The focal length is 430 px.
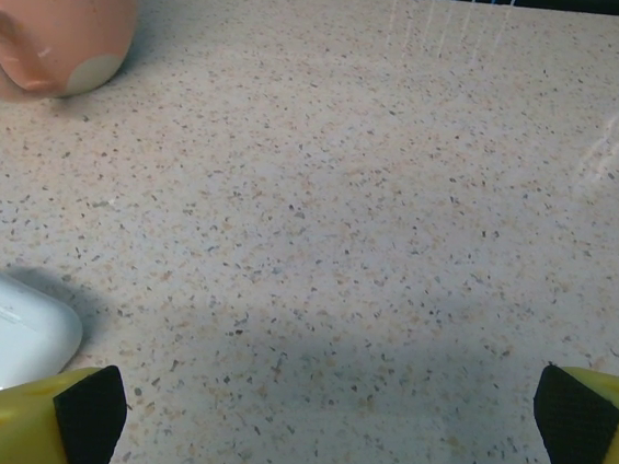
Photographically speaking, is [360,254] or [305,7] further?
[305,7]

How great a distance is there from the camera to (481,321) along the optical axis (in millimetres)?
185

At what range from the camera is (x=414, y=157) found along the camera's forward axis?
252 millimetres

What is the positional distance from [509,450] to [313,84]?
24.0cm

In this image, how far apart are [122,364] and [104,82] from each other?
7.84 inches

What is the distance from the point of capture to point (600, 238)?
0.714 feet

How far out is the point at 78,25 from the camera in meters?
0.231

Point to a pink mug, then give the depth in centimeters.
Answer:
(46, 24), 22.0 centimeters

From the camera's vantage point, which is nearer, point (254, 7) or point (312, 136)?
point (312, 136)

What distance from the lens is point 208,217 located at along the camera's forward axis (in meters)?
0.217

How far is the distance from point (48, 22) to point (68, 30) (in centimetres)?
1.1

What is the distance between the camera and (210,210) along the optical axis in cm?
21.9

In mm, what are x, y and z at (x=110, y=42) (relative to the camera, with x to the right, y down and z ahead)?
(-118, -113, 255)

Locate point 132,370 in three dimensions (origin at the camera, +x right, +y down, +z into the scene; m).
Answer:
(-0.069, 0.054, 0.167)

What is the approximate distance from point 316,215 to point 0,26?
0.574 ft

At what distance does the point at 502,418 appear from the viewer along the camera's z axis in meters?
0.160

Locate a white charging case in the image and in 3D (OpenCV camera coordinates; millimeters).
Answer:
(14,329), at (-105, 35, 154)

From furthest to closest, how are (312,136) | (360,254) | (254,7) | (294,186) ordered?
(254,7) → (312,136) → (294,186) → (360,254)

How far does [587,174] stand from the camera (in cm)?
24.8
